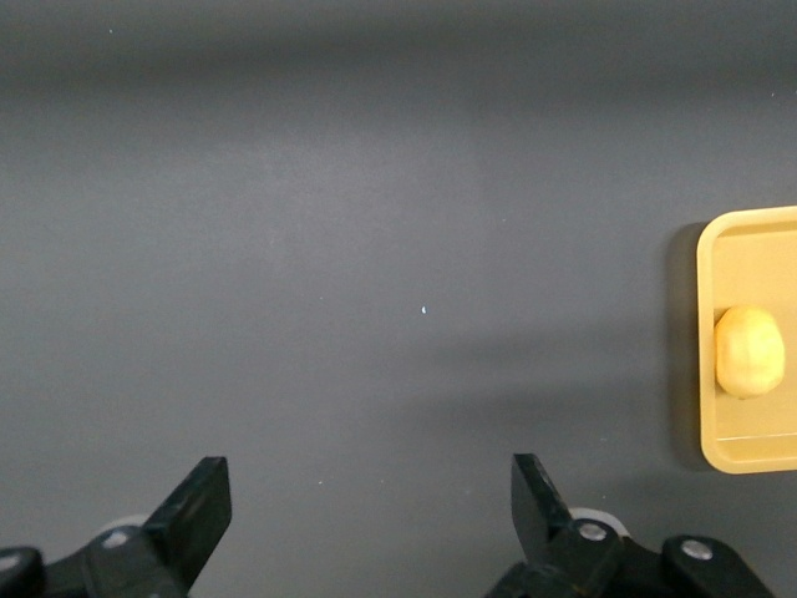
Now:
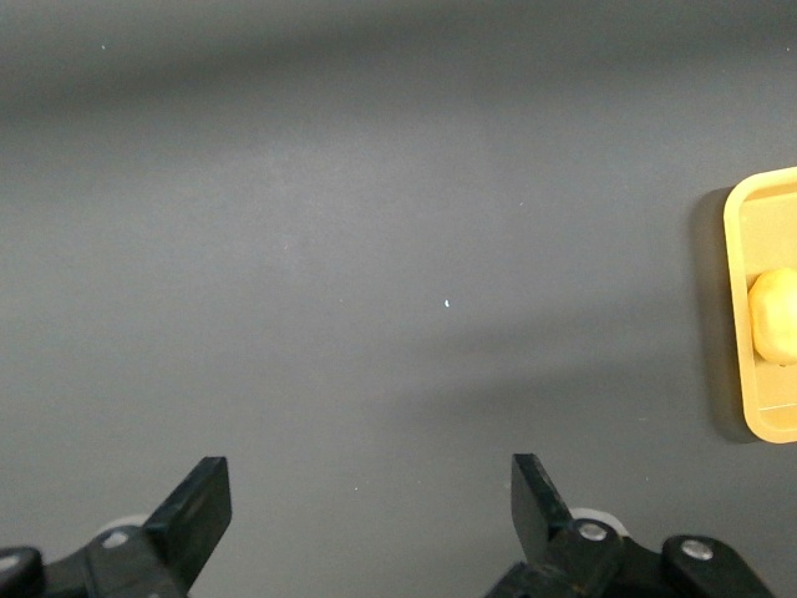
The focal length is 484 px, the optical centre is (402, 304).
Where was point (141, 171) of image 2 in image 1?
[137, 154]
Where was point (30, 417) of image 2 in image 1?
[7, 385]
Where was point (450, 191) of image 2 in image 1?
[436, 201]
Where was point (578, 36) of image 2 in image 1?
[572, 63]
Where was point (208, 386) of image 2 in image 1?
[184, 370]
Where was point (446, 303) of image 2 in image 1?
[423, 309]
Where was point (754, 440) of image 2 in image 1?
[708, 469]
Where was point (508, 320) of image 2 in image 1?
[482, 332]
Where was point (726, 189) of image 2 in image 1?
[702, 224]
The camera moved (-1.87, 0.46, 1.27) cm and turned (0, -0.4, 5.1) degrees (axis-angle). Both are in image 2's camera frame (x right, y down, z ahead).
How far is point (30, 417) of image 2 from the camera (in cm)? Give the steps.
Same point in image 1: (7, 385)
Lens distortion: small
Corrected for the turn = (7, 385) rotated by (0, 0.4, -5.1) degrees = (21, 419)
Parallax in x = 21 - 30 = -9 px, too small to triangulate
Depth by eye ≈ 50.7 cm
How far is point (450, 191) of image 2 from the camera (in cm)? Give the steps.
Same point in image 1: (436, 201)
Lens distortion: small
Corrected for the turn = (436, 201) rotated by (0, 0.4, -5.1) degrees = (430, 198)
Parallax in x = 430 - 450 = -20 px
Pixels from centre = 430 - 402 = 28 px
Depth = (focal length × move right - pixels from centre × move ahead) / parallax = (484 × (-1.87) - 28 × 1.27) / (-20) = (-905.08 - 35.56) / (-20) = -940.64 / (-20) = 47.0 cm
